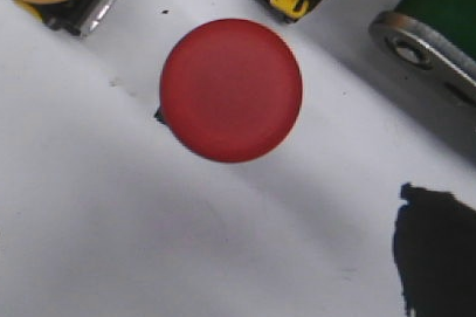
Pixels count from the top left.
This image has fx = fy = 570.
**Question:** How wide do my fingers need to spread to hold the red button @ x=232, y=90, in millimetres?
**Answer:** roughly 38 millimetres

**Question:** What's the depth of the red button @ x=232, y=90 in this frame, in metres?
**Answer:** roughly 0.150 metres

